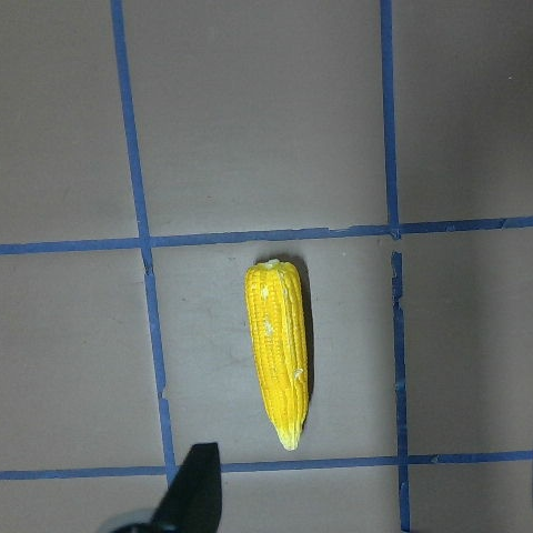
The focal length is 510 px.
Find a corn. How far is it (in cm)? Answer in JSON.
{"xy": [274, 300], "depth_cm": 45.4}
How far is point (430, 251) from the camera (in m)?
0.492
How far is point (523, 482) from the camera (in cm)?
53.3
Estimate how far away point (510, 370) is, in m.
0.512
